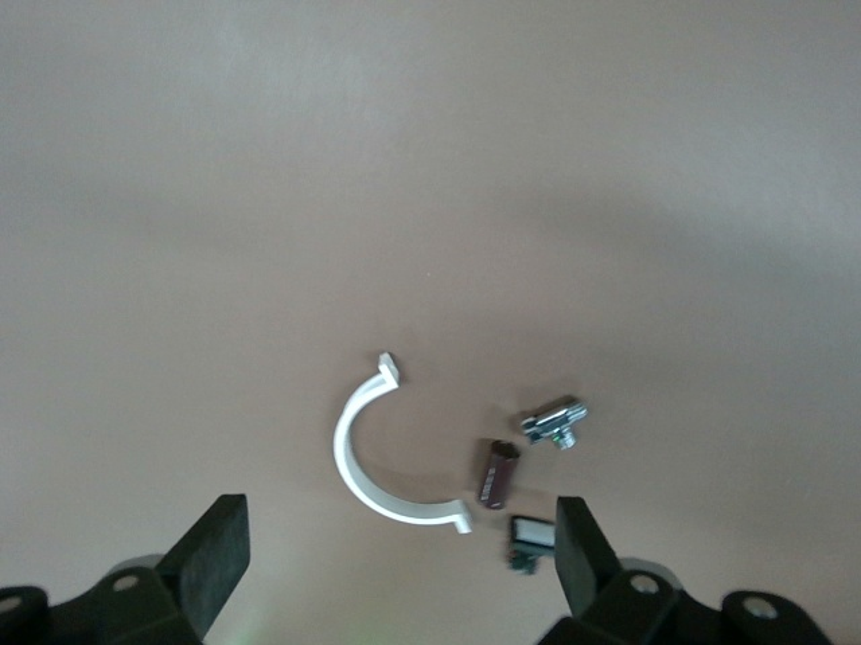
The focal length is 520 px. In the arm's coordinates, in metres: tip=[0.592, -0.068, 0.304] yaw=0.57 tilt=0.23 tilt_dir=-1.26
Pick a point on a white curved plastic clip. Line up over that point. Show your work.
White curved plastic clip: pixel (349, 461)
Where the gripper would land: (443, 292)
Offset right in the picture ≈ -0.093 m
Offset up in the picture ≈ -0.167 m
Picture right, in the arm's axes = (cos(yaw), sin(yaw)) = (cos(0.57), sin(0.57)) = (0.842, 0.540)
Picture up, in the arm's axes = (-sin(yaw), cos(yaw)) = (-0.540, 0.842)
Move = offset right × picture right + offset up × picture up = -0.093 × (0.842, 0.540) + (-0.167) × (-0.540, 0.842) = (0.012, -0.191) m
New position = tip + move = (0.592, -0.068) + (0.012, -0.191) = (0.604, -0.259) m
Length of the move = √(0.012² + (-0.191)²) = 0.191 m
Lined up already (within 0.02 m)? 0.191 ≥ 0.02, so no
